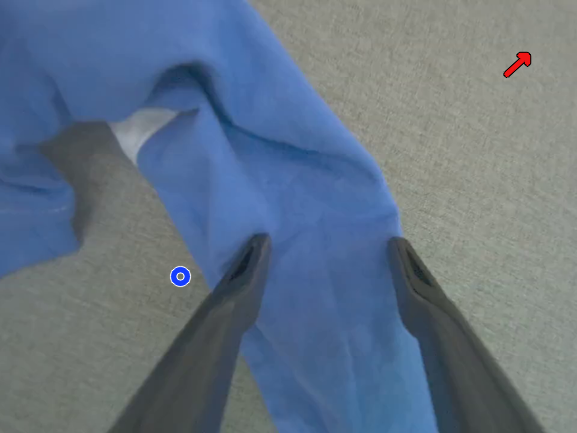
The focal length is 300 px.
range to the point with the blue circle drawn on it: 0.116 m
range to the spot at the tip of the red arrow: 0.133 m
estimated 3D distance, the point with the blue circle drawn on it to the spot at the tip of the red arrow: 0.191 m
